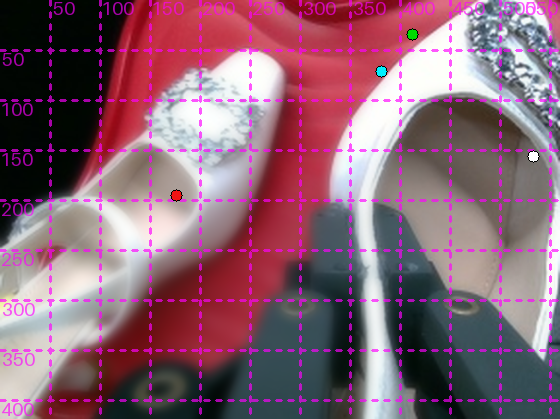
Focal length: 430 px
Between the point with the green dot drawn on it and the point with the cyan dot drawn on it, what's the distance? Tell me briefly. About 2.3cm.
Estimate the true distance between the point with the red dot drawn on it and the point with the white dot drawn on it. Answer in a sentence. That's roughly 17.1cm.
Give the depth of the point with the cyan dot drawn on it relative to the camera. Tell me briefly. About 21.0cm from the camera.
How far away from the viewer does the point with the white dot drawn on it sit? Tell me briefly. Around 13.8cm.
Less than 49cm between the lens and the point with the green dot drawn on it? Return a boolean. True
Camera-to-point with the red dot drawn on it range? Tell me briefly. Approximately 23.3cm.
